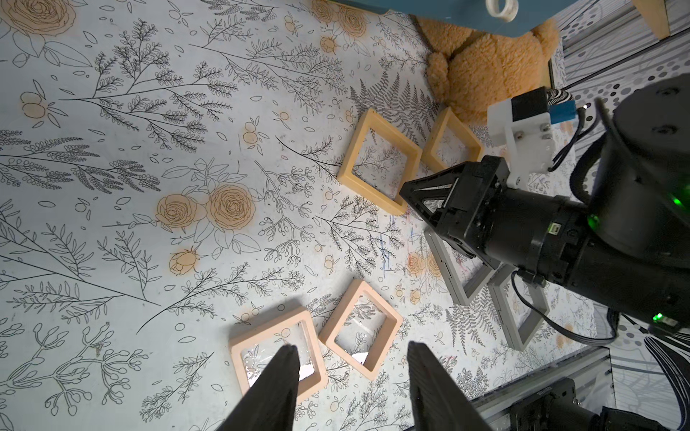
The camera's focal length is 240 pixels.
1. Would the gripper have to move left or right to meet the pink boxes at (268,328)?
left
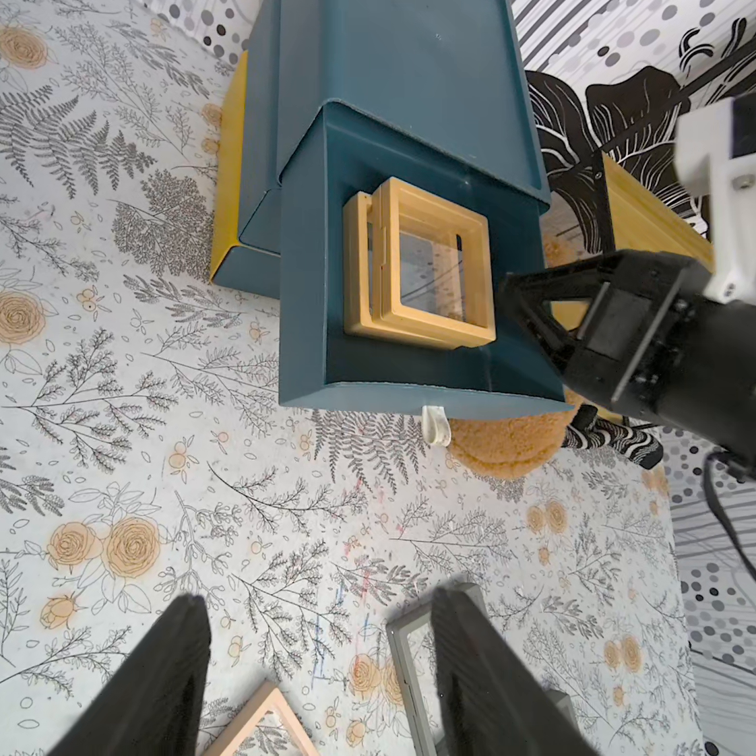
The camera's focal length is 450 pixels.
2. Would the gripper have to move left or right to meet the dark teal chest at (400,52)?
right
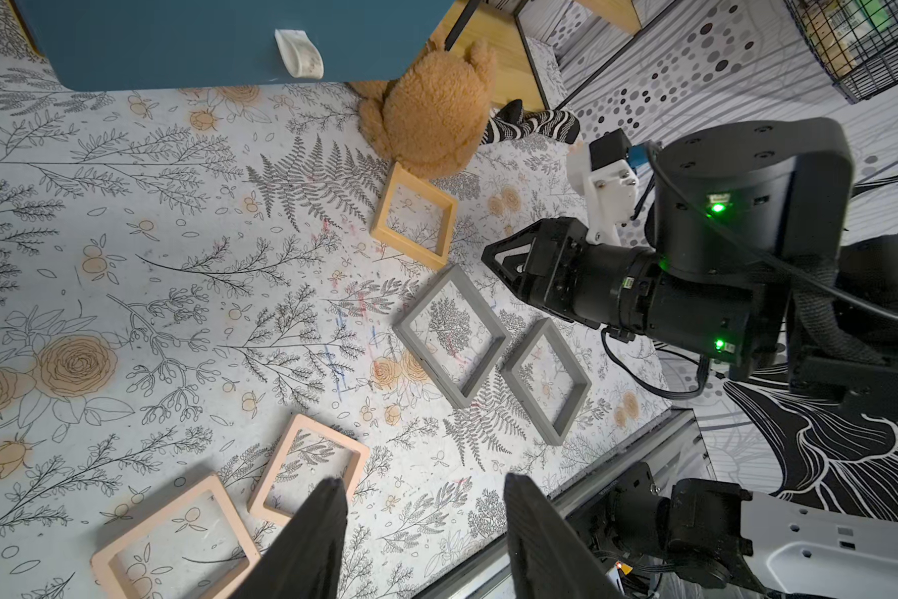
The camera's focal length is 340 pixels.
3. Would the gripper have to move left or right to meet the pinkish box at (308,471)?
left
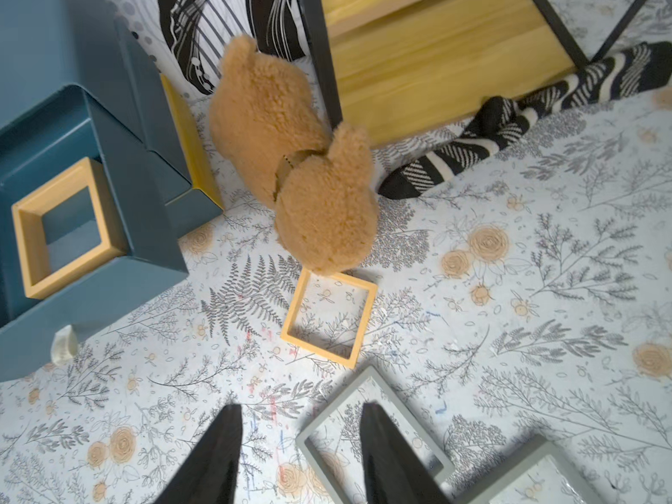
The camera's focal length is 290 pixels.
4. Would the gripper have to move left or right to meet the grey brooch box at (338,406)?
right
